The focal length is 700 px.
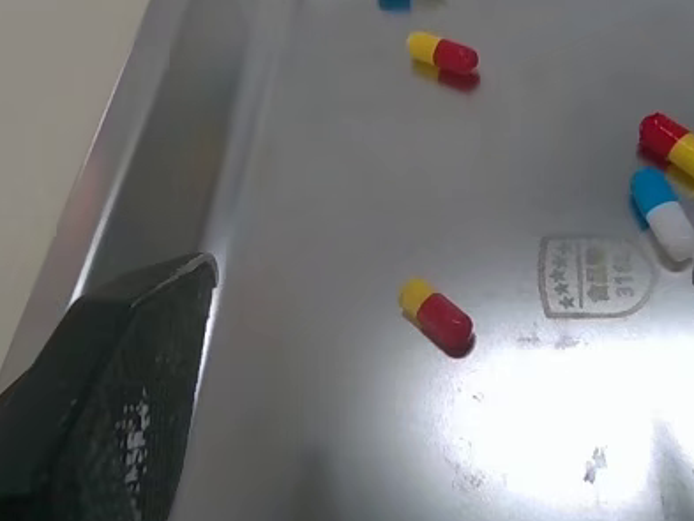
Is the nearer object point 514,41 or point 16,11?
point 514,41

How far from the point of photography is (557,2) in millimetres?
185

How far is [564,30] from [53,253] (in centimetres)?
13.9

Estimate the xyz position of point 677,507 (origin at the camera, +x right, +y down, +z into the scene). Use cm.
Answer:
(5.7, 4.2, 11.7)

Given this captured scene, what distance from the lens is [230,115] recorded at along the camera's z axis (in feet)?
0.64

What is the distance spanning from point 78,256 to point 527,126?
0.11 meters

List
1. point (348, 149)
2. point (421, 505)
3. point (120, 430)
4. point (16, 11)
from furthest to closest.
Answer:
point (16, 11) > point (348, 149) > point (421, 505) > point (120, 430)

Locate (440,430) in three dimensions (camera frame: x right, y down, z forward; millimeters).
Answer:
(19, 33, 136)

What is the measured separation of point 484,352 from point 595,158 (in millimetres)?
54

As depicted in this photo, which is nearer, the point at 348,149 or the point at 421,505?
the point at 421,505

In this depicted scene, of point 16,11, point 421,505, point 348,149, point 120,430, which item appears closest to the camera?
point 120,430

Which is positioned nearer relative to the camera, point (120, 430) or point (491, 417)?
point (120, 430)

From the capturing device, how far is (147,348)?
0.08 meters

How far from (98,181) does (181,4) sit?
0.06 m

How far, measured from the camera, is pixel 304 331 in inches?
6.13

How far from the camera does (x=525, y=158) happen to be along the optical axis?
162 mm

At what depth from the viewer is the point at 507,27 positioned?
0.608 feet

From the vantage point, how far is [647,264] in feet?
0.46

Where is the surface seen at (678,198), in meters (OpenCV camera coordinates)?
(0.073, -0.013, 0.146)

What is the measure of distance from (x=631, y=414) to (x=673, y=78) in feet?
0.28

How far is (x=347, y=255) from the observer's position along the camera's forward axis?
0.16 meters

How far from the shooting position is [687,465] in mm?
120

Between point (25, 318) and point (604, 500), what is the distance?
12.0 cm
